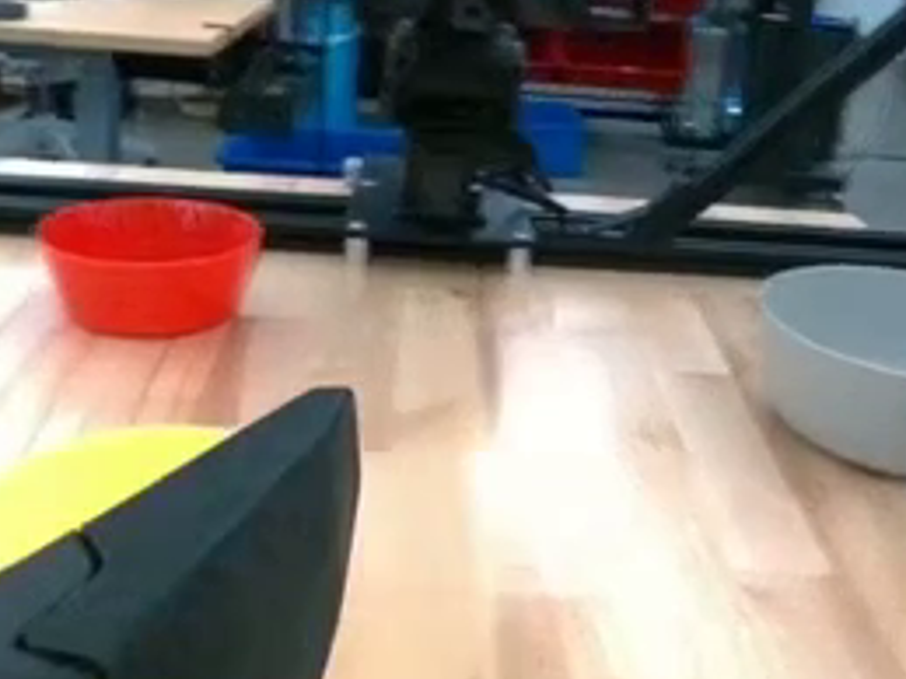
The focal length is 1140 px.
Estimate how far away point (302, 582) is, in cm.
9.0
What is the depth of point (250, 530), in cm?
7.8
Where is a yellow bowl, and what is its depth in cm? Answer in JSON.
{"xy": [61, 488], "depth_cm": 37.6}
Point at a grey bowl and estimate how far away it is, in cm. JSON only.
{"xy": [886, 334], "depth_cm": 63.6}
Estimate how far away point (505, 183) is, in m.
0.800
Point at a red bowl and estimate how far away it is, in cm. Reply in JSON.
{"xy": [162, 288], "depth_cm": 57.2}
